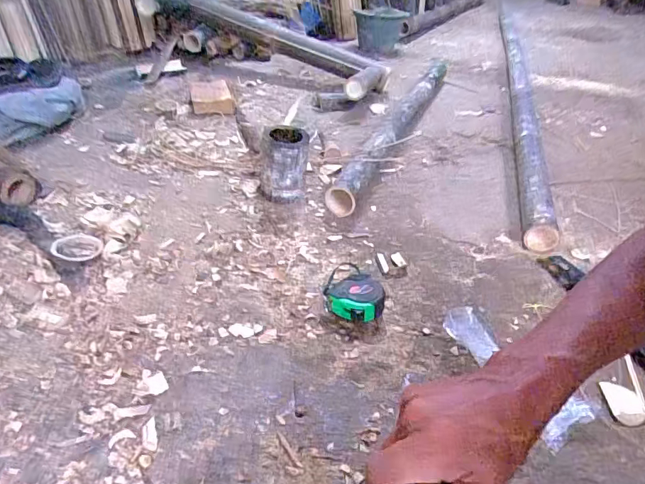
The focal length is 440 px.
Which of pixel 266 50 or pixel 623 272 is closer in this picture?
pixel 623 272

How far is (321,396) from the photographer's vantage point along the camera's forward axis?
0.58 m

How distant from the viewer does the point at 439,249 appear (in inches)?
33.82

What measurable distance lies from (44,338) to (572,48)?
2764 millimetres

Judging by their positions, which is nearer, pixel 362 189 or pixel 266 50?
pixel 362 189

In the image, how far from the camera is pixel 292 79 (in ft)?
5.10

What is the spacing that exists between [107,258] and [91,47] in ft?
3.07

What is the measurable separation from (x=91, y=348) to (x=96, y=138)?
0.66 m

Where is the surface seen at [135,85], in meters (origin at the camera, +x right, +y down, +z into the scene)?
(-0.571, -0.479, 1.349)

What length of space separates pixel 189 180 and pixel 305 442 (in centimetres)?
63.8

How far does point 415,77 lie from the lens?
160.3cm

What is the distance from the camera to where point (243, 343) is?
643mm

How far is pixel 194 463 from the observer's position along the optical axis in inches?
19.48

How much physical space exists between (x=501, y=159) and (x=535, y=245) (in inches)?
14.45

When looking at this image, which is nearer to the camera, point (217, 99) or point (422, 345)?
point (422, 345)

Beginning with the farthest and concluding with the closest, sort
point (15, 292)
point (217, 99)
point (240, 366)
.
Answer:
point (217, 99) → point (15, 292) → point (240, 366)

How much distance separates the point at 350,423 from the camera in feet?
1.82

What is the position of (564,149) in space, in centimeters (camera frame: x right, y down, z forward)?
(69.1, -26.4, 126.1)

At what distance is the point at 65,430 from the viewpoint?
1.674 feet

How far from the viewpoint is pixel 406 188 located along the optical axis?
1025mm

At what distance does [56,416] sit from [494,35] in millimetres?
2305

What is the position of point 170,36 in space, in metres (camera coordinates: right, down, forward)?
(-0.533, -0.721, 1.547)

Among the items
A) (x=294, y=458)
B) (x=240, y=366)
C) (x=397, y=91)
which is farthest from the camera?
(x=397, y=91)
